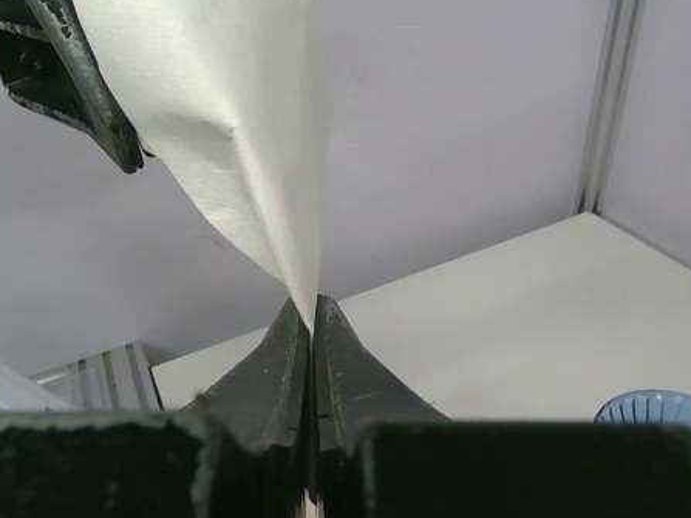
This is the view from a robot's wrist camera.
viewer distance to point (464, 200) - 893 mm
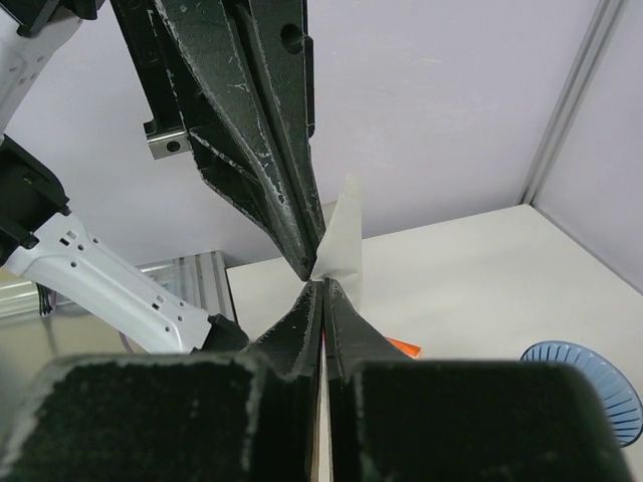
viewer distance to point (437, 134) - 759 mm
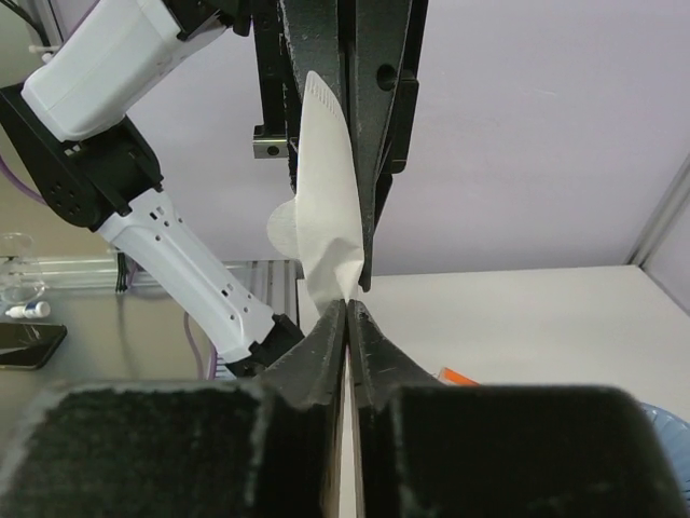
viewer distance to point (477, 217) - 791 mm
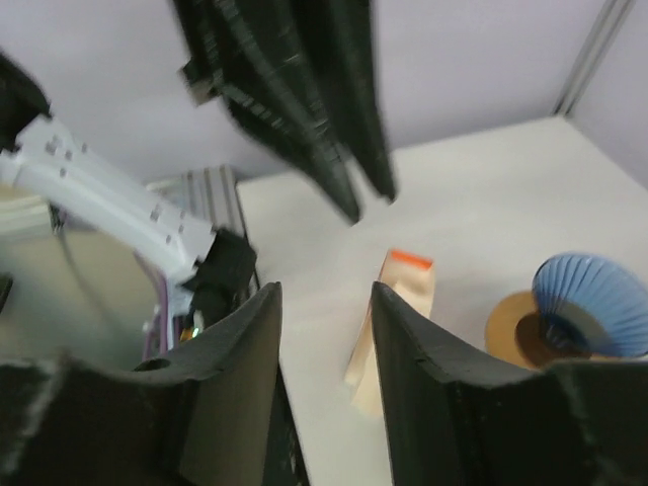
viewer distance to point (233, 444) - 82 mm
